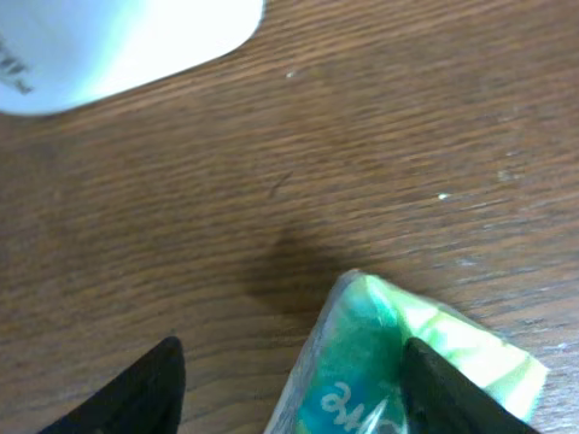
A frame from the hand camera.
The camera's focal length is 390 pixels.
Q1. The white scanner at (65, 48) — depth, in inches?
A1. Roughly 4.1 in from the viewpoint.

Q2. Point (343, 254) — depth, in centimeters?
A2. Looks like 12.2 cm.

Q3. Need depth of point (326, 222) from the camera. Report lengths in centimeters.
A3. Roughly 12.3 cm.

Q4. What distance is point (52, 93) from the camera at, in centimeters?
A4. Depth: 12.1 cm.

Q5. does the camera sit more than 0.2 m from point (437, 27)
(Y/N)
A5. N

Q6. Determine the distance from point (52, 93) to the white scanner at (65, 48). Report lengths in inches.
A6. Roughly 0.9 in in a straight line.

